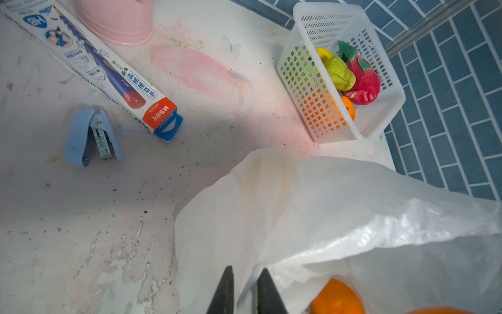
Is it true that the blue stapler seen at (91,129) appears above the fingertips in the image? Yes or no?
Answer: Yes.
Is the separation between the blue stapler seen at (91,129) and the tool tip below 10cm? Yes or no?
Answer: No.
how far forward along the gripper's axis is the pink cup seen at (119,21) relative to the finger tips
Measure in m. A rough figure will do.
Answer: 0.21m.
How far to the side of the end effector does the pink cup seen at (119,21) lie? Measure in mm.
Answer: Left by 156mm.
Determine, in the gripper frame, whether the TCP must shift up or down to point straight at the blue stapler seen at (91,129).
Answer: Up.
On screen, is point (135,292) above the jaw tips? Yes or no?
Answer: No.
